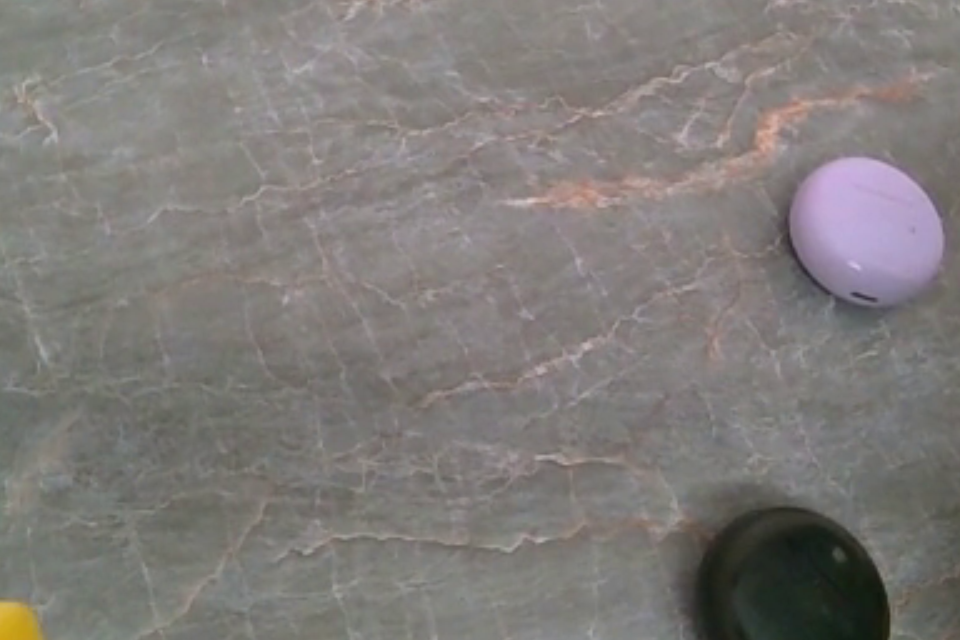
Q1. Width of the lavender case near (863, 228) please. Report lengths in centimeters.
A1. approx. 4.9 cm

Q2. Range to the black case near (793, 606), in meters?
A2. approx. 0.237 m

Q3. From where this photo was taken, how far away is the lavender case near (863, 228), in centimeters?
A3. approx. 29.7 cm

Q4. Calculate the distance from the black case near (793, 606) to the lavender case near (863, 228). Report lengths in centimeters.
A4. approx. 11.8 cm

